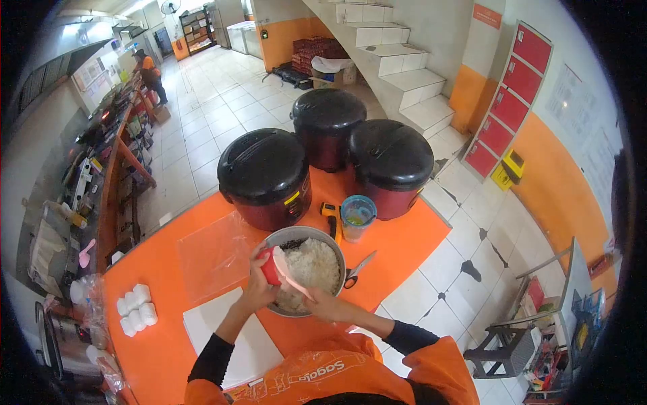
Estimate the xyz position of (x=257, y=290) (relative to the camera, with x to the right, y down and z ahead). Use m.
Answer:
(-0.110, 0.182, 0.387)

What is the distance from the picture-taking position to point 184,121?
7.961 ft

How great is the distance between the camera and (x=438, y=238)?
2.005 ft

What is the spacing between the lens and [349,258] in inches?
23.91

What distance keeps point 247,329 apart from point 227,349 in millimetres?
212

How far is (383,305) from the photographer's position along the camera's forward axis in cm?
125.5

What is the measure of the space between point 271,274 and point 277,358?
0.29 metres

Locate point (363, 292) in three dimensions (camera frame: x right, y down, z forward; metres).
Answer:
(0.150, 0.264, 0.552)

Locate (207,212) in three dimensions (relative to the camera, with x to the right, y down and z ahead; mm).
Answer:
(-397, 41, 717)

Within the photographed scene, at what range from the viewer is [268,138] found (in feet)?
1.67

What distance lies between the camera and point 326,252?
0.53 meters

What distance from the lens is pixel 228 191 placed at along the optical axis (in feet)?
1.68

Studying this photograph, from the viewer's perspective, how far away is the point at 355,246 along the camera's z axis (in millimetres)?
621

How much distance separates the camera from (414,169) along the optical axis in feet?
1.81
